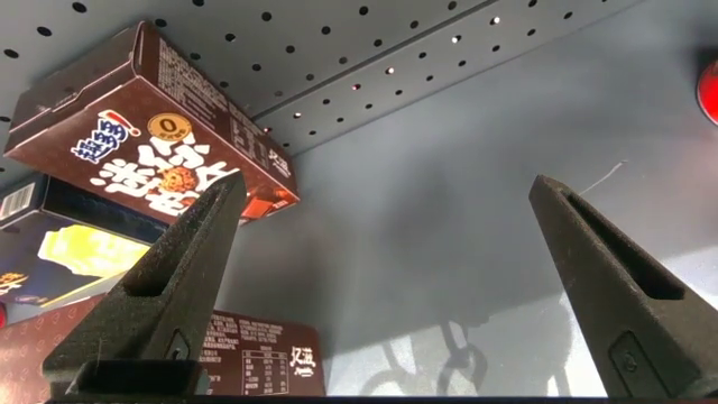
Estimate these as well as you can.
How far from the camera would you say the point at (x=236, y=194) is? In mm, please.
119 mm
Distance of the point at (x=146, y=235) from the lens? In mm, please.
298 mm
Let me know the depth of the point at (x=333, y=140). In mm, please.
298 mm
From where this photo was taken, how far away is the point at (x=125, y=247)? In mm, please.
288 mm
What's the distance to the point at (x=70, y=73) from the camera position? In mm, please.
185 mm
